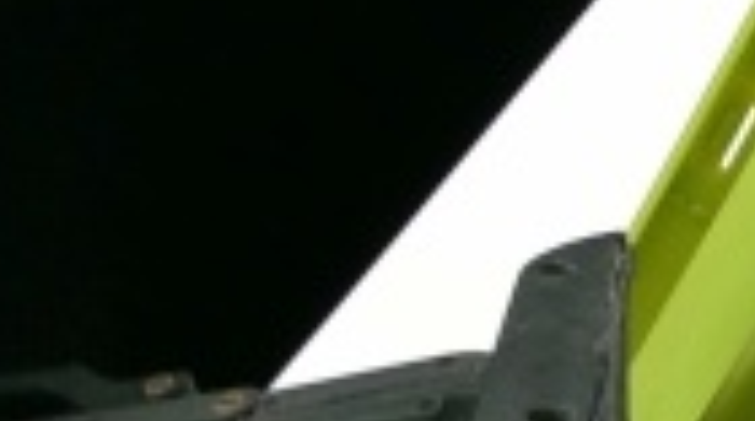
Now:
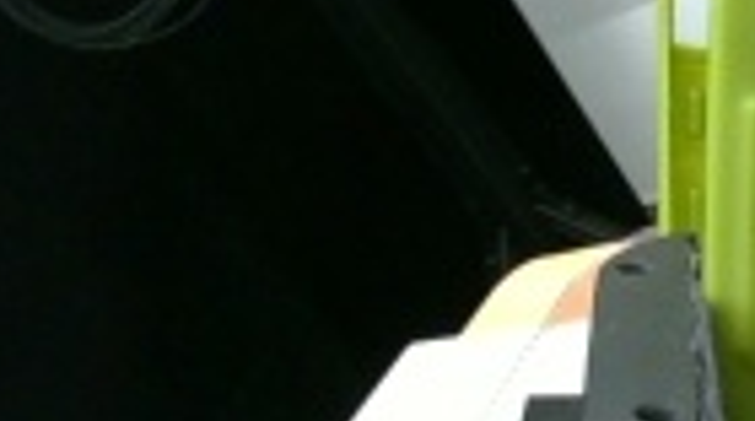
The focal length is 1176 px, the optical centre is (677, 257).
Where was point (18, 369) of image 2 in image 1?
[312, 13]
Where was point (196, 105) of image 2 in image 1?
out of view
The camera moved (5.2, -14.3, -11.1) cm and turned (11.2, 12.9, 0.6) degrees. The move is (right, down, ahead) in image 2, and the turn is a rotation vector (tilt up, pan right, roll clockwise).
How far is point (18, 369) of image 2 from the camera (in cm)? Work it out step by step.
Same point in image 1: (312, 13)
Lens distortion: small
Corrected for the turn = (312, 13) rotated by (-11.2, -12.9, -0.6) degrees = (4, 240)
Disparity in y = 240 - 369 = -129 px
Pixels from centre = 240 - 257 = -17 px
Depth = (focal length × move down - pixels from centre × move ahead) / disparity = (1176 × (-14.3) - (-17) × (-11.1)) / (-129) = (-16816.8 - 188.7) / (-129) = -17005.5 / (-129) = 131.8 cm
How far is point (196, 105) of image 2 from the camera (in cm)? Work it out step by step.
Same point in image 1: out of view, so can't triangulate
Depth by eye ≈ 152.0 cm
